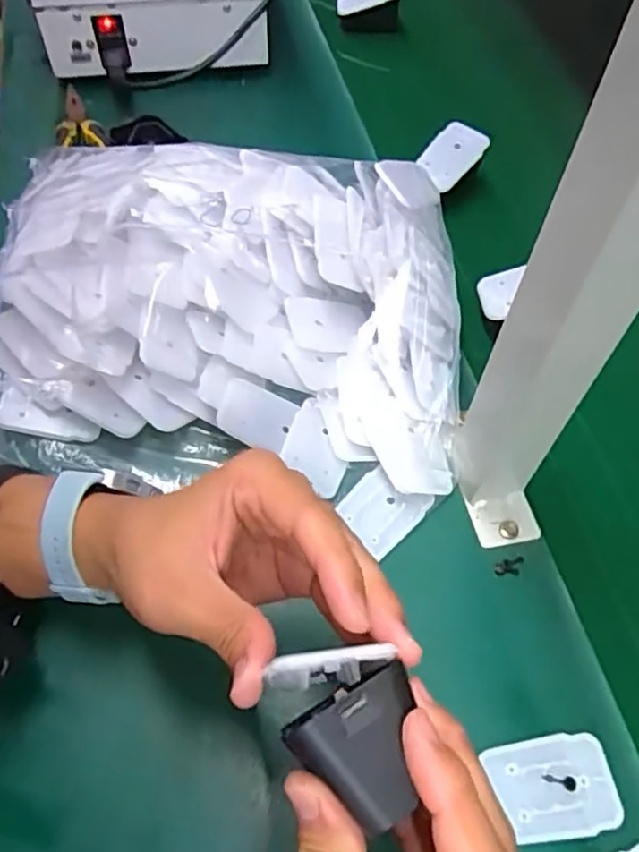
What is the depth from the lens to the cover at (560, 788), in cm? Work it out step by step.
Opposite edges: (500, 805), (610, 767)
Real size across the line of sight ≈ 5.8 cm
Size in pixels = sqrt((610 - 500)^2 + (805 - 767)^2) = 116 px
Focal length ≈ 660 px
Depth = focal length * real size / size in pixels = 660 * 5.8 / 116 = 33.0 cm
